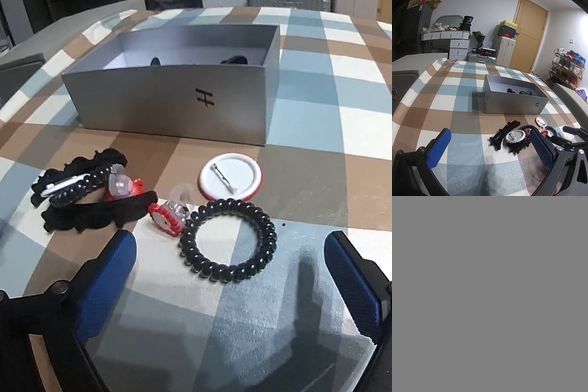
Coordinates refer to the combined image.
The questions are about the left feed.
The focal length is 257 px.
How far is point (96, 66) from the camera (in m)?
0.225
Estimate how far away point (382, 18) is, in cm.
161.1
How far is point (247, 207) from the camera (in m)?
0.146
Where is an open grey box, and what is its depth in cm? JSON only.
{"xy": [179, 90], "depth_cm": 17.0}
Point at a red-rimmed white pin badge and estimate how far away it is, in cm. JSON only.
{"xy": [230, 181], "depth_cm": 16.6}
